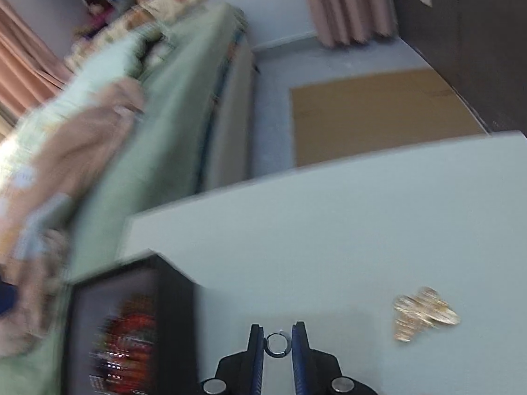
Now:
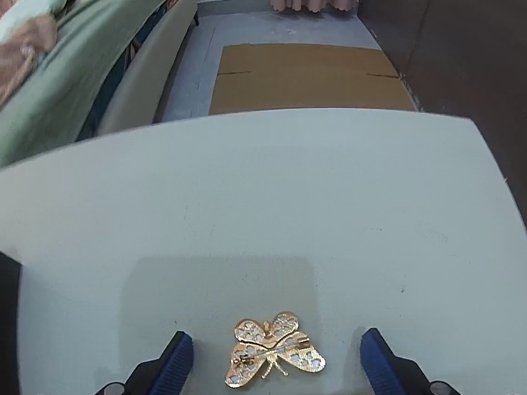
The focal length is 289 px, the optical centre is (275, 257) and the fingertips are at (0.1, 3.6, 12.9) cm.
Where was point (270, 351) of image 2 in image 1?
[421, 313]
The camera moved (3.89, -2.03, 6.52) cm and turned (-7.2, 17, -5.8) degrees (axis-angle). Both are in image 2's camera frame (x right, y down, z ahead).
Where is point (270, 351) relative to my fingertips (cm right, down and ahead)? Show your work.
Same point in image 1: (421, 313)
Lens distortion: too large to triangulate
Depth by eye ≈ 11.8 cm
Right of the camera ≈ -0.2 cm
Down from the camera ≈ 4.0 cm
From the fingertips = (right, down, depth) − fingertips = (-0.2, 4.0, 11.8) − (0.1, 3.6, 12.9) = (-0.3, 0.4, -1.1) cm
Is that point where the fingertips would close? yes
